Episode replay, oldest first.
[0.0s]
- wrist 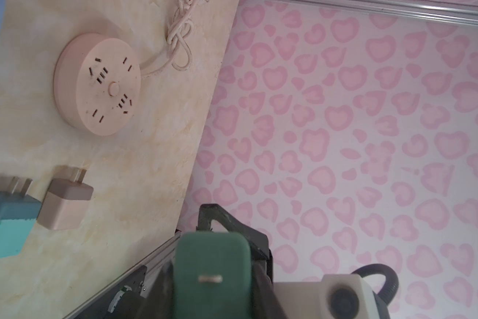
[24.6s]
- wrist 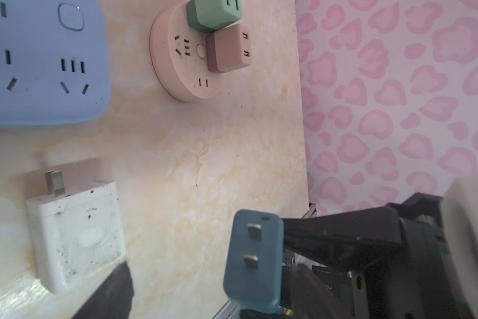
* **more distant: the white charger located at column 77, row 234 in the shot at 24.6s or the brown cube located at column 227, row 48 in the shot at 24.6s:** The brown cube.
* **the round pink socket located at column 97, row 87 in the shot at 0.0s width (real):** 99 mm.
